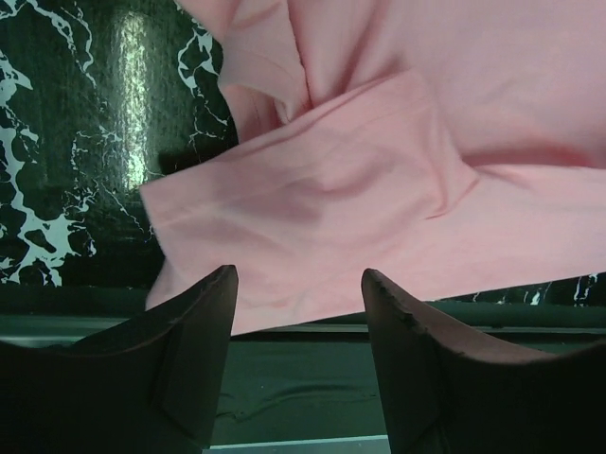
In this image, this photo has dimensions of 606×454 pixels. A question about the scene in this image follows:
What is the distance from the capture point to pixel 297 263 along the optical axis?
20.9 cm

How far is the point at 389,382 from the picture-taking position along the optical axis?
0.110m

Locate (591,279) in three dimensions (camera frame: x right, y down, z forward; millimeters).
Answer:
(249, 43, 316)

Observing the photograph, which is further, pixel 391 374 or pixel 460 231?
pixel 460 231

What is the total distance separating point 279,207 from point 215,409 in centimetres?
10.1

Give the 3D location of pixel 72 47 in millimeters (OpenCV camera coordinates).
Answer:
(-110, -86, 172)

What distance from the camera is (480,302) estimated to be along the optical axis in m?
0.304

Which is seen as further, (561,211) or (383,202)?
(561,211)

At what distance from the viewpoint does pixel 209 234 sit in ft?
0.622

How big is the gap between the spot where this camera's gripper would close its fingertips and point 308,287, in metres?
0.076

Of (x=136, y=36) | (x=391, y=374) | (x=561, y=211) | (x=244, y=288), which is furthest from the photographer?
(x=561, y=211)

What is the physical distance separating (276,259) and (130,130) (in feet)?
0.340

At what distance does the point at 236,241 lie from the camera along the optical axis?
7.66 inches

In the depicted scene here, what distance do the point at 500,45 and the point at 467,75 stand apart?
0.023 metres

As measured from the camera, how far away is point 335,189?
7.56 inches

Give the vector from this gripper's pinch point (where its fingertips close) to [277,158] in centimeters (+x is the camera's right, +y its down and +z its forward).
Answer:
(-1.1, -5.4, 3.1)

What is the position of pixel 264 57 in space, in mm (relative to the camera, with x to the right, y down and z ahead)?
(-19, -82, 173)

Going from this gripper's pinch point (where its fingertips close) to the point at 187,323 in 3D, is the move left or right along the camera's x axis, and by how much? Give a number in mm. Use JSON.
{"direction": "left", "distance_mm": 27}

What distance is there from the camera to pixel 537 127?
0.777 ft

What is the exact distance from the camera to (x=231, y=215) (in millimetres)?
188

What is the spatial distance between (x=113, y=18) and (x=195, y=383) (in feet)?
0.552

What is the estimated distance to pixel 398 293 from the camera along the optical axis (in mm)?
115

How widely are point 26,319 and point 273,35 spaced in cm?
23.0

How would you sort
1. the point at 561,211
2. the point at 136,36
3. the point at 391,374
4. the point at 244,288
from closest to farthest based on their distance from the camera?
1. the point at 391,374
2. the point at 136,36
3. the point at 244,288
4. the point at 561,211

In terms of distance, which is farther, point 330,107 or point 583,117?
point 583,117

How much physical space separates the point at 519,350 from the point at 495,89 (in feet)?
0.649

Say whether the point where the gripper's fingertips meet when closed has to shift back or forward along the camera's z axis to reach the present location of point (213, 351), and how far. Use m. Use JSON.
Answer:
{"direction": "back", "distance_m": 0.034}
